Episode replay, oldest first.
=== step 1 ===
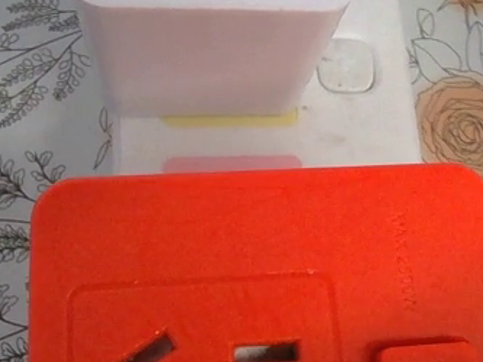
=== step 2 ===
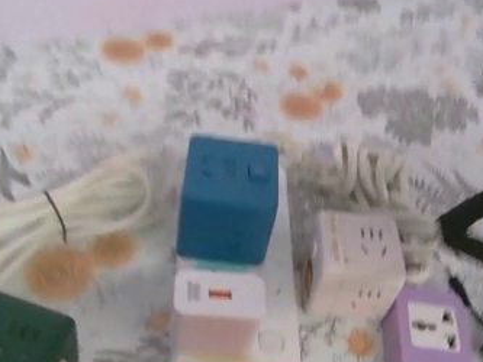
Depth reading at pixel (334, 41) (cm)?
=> 69.1 cm
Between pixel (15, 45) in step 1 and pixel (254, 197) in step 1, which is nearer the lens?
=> Pixel (254, 197) in step 1
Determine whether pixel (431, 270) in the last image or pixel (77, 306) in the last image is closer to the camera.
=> Pixel (77, 306) in the last image
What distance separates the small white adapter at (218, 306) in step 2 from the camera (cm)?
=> 33.9 cm
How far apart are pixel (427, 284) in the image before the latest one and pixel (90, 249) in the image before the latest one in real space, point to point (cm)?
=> 4.0 cm
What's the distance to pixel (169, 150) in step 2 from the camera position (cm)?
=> 53.5 cm
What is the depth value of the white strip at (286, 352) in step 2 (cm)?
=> 38.3 cm
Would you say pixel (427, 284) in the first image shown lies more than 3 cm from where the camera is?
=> Yes
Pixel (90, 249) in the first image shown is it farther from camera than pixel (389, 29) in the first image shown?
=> No
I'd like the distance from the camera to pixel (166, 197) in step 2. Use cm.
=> 49.6 cm
